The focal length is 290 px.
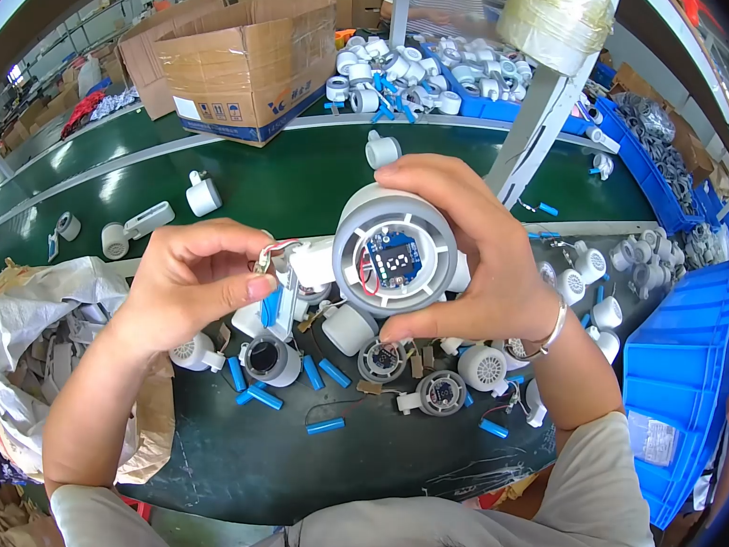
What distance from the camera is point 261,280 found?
0.156 meters

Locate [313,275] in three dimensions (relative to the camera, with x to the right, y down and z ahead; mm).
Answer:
(-29, 1, 161)

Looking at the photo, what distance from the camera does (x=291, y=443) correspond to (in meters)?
0.335

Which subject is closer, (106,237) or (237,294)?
(237,294)

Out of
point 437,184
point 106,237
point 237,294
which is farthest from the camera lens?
point 106,237

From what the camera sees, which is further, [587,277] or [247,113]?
[247,113]

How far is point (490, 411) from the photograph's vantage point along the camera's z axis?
35.8 centimetres

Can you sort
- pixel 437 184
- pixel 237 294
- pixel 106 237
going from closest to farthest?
pixel 437 184 → pixel 237 294 → pixel 106 237

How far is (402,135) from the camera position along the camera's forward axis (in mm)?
679

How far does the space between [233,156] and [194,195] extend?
0.789 feet

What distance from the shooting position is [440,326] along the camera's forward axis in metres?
0.143

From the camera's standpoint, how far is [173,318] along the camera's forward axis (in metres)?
0.130

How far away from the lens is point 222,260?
0.604 feet

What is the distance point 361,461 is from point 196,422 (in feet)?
0.795

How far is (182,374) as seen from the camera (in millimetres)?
359

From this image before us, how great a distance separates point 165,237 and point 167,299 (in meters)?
0.036

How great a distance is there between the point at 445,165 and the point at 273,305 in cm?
17.0

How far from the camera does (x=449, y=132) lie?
2.400 feet

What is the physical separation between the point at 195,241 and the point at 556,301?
220mm

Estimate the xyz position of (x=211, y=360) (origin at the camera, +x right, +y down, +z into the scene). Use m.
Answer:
(-0.206, 0.120, 0.345)

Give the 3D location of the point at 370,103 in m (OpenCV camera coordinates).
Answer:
(0.019, -0.404, 0.608)

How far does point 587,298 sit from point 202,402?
29.31 inches

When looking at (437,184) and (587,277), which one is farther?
(587,277)
